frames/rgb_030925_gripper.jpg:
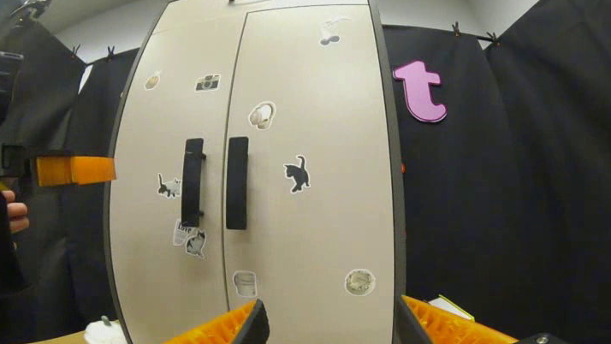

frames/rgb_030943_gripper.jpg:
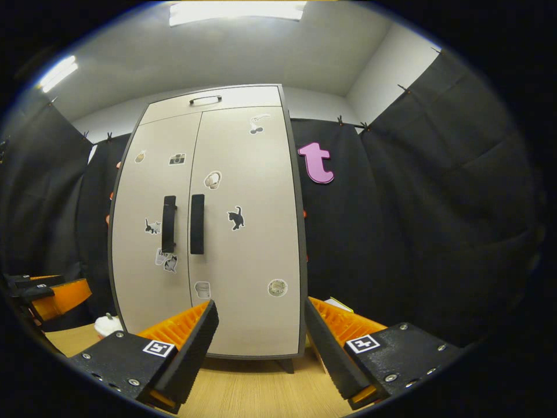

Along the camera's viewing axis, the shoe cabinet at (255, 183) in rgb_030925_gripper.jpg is 15.8 inches out.
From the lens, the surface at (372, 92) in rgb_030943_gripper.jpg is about 52.4 inches away.
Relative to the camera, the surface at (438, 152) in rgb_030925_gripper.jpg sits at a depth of 32.2 inches.
